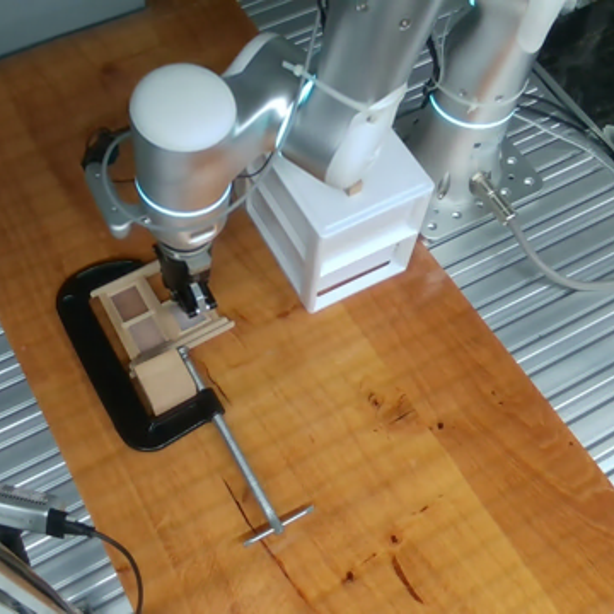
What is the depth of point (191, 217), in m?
0.81
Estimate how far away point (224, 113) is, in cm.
68.2
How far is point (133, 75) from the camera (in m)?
0.68
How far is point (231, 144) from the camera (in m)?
0.73
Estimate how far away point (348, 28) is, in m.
0.68
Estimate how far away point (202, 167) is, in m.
0.73
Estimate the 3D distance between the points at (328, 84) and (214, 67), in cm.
11.1
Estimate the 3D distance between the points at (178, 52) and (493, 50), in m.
0.46
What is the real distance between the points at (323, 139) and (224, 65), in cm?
12.2
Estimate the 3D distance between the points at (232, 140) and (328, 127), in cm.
9.3
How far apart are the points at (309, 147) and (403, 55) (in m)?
0.13
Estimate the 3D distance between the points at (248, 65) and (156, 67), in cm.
10.5
